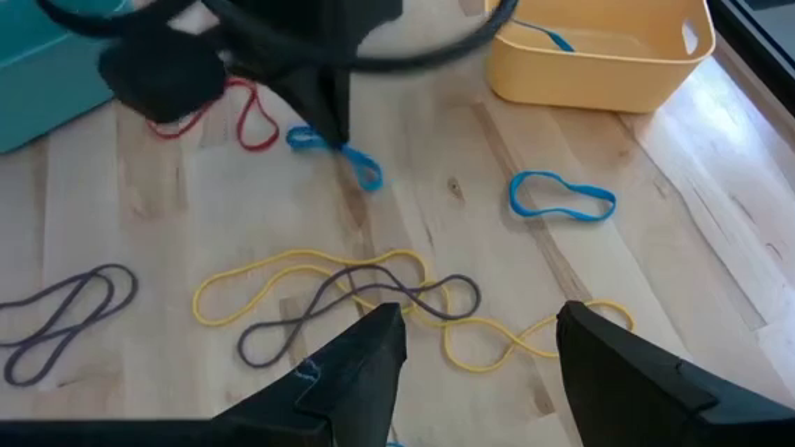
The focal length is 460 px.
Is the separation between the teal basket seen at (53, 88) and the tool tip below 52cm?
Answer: yes
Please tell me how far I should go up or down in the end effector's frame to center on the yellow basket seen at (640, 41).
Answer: 8.4cm up
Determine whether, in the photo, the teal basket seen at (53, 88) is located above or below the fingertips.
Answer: above
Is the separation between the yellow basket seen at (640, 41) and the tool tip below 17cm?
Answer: no
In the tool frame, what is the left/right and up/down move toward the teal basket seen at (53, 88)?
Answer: 27.0cm left / 4.9cm up
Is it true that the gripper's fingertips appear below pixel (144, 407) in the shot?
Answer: no
